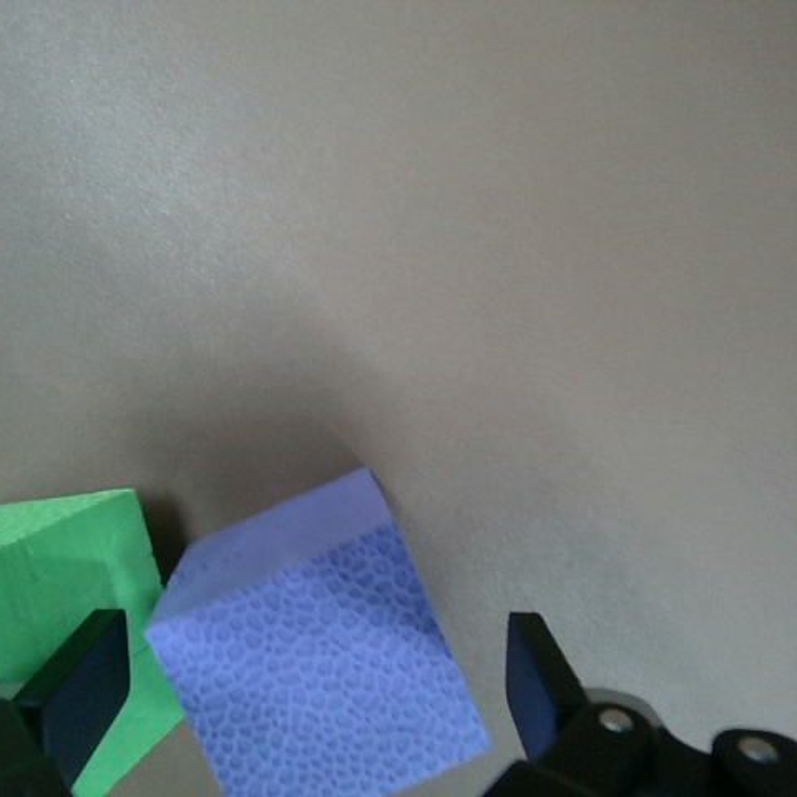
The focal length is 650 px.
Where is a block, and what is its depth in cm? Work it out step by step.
Location: (294, 638)
Edge pixels: (187, 716), (429, 607)
Apparent span = sqrt((429 - 187)**2 + (716 - 607)**2) = 265 px
Real span ~ 5.9 cm
Distance = focal length * real span / apparent span = 650 * 5.9 / 265 = 14.5 cm
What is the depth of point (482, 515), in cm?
20.5
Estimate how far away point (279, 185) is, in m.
0.19
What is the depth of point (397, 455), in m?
0.20
